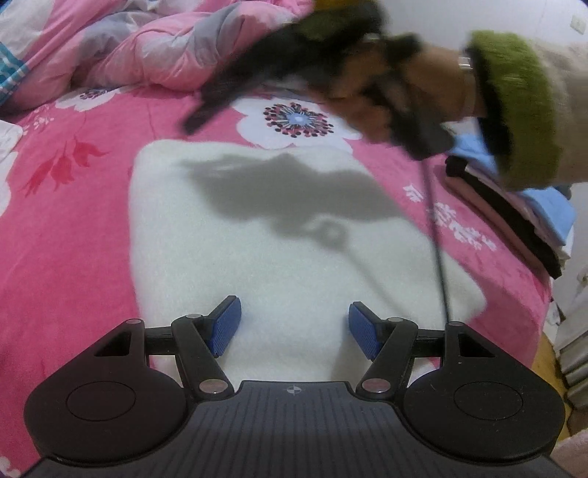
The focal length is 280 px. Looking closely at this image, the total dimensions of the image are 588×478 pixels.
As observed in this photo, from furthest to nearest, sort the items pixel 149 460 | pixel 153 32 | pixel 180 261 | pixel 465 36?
1. pixel 465 36
2. pixel 153 32
3. pixel 180 261
4. pixel 149 460

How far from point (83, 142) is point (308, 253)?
14.68 inches

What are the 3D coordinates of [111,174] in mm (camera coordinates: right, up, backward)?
(-215, 83, -265)

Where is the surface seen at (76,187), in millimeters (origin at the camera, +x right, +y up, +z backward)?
(-252, 67, -241)

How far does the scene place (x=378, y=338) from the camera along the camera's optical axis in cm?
10.0

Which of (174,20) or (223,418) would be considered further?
(174,20)

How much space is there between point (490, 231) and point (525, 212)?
6.7 centimetres

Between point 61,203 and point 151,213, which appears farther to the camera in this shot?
point 61,203

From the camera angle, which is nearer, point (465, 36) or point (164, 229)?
point (164, 229)

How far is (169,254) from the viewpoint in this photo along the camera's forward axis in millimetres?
158

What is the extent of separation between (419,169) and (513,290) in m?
0.26

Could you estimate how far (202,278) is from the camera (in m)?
0.15

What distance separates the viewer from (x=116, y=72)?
0.41 metres

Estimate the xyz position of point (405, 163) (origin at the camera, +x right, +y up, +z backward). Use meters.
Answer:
(0.185, 0.141, -0.436)

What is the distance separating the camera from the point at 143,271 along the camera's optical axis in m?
0.15

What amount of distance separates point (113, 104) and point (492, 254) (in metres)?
0.67

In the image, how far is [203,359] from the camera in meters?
0.07

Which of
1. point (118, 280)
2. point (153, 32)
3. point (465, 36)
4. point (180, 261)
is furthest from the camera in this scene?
point (465, 36)

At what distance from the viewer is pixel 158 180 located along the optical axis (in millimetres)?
199

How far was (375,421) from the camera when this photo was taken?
50 mm

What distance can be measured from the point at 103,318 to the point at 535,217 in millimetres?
510

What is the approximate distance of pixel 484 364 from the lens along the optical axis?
0.204ft

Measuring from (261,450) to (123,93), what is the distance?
0.63m
